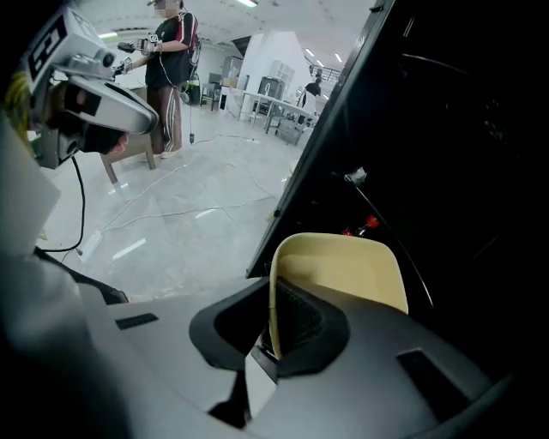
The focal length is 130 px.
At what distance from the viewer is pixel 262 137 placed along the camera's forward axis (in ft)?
7.679

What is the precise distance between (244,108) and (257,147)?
2131 millimetres

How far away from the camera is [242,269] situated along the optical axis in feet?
2.256

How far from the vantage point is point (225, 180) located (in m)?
1.145

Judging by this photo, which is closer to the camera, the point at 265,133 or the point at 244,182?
the point at 244,182

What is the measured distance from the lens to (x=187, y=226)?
74.2 centimetres

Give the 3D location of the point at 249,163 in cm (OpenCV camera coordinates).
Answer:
(-31.7, -64.9, 148.5)

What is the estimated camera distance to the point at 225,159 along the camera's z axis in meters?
1.398

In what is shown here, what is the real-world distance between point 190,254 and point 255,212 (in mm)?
540

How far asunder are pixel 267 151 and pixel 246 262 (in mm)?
1770

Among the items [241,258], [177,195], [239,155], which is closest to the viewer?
[241,258]

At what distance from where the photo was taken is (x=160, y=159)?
3.467ft

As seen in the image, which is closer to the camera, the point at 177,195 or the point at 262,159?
the point at 177,195

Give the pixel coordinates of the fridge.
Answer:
(445, 128)

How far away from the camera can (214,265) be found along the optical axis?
65.3cm

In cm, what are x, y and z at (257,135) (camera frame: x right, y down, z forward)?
(-36.3, -167.9, 239.0)

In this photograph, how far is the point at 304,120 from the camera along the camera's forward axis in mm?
2390

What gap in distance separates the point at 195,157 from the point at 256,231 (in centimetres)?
115.1
